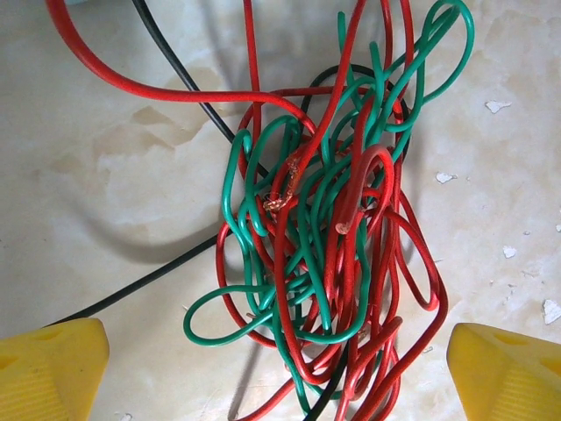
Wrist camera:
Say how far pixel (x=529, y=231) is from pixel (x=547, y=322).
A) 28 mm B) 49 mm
B) 49 mm
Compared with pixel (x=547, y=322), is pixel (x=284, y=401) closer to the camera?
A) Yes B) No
A) Yes
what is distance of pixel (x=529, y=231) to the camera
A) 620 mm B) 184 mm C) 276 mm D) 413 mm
B) 184 mm
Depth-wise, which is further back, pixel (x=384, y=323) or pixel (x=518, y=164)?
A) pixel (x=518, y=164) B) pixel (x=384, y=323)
A) pixel (x=518, y=164)
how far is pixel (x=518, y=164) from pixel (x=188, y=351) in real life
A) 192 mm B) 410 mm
A) 192 mm
